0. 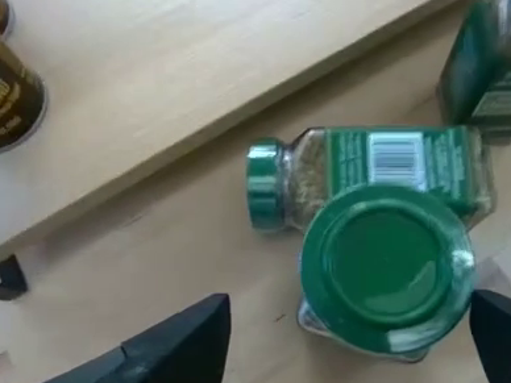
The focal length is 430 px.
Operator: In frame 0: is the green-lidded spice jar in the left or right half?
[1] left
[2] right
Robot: 2
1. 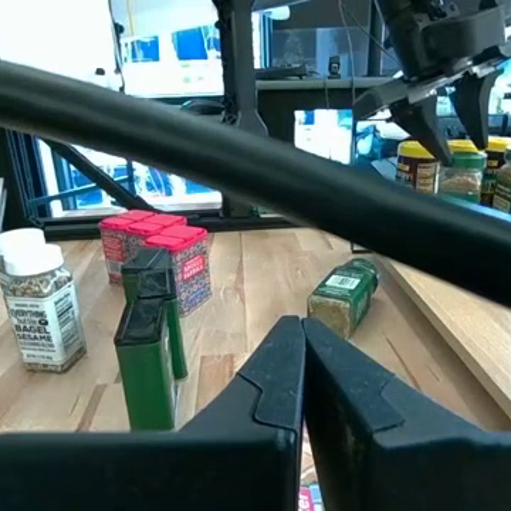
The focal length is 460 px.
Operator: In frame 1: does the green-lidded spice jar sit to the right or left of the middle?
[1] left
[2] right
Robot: 2
